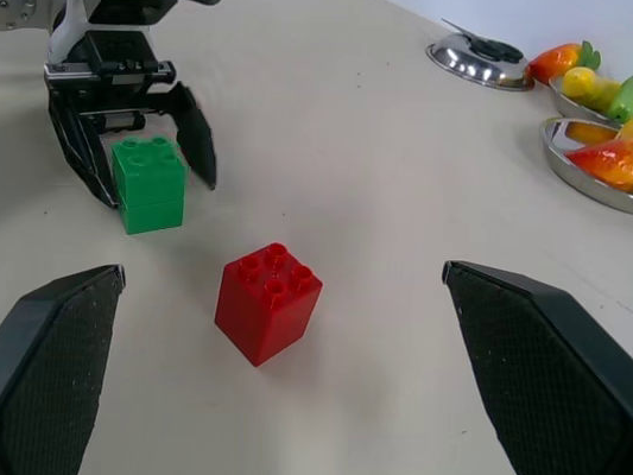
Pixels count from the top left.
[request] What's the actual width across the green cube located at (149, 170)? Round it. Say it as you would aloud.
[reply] three centimetres
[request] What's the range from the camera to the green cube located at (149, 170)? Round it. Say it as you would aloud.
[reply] twenty-three centimetres
